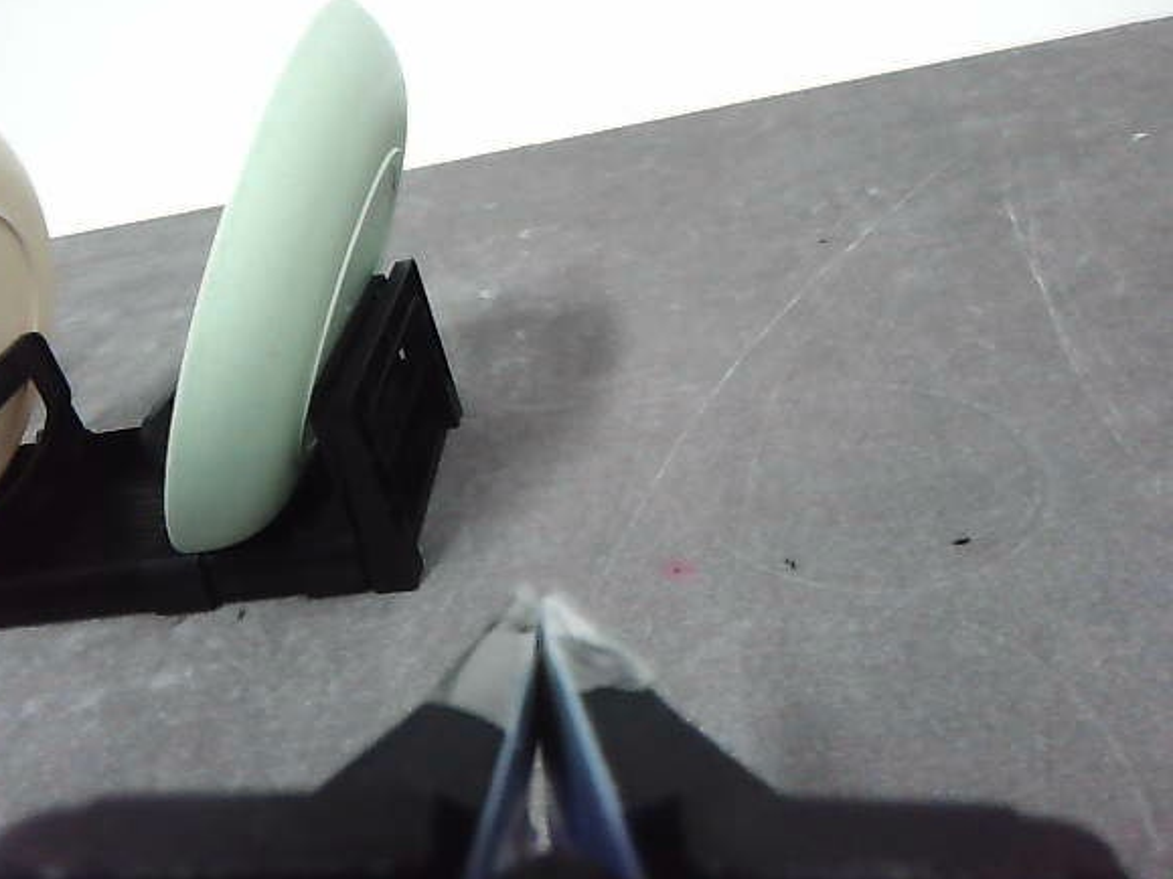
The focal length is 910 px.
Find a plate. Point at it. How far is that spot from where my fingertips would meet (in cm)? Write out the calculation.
Where the fingertips would meet: at (540, 618), depth: about 13.4 cm
Plate: at (296, 248), depth: about 24.4 cm
Ahead = object depth - fingertip depth = 24.4 - 13.4 = 11.0 cm
Right of the fingertips: about -6.5 cm
Down from the fingertips: about -7.8 cm
Total distance = sqrt(ahead^2 + right^2 + down^2) = sqrt(11.0^2 + (-6.5)^2 + (-7.8)^2) = 15.0 cm
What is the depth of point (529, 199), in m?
0.640
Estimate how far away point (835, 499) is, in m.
0.319
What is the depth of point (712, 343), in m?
0.425
